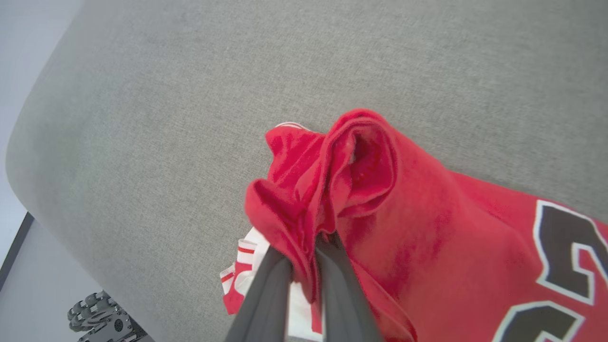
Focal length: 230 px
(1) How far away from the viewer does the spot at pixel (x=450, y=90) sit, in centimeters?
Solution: 17.1 cm.
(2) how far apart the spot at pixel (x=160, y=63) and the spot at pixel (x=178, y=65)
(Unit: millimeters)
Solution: 28 mm.
